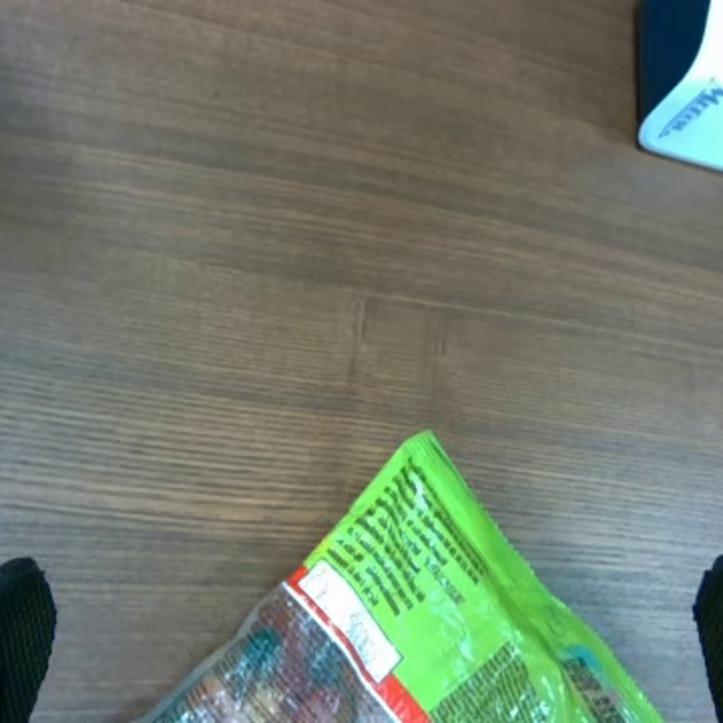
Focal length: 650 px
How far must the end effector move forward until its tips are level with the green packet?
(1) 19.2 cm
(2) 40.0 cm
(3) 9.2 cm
(3)

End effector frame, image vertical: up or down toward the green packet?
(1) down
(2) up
(1)

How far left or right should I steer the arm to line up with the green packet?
1.3 cm to the right

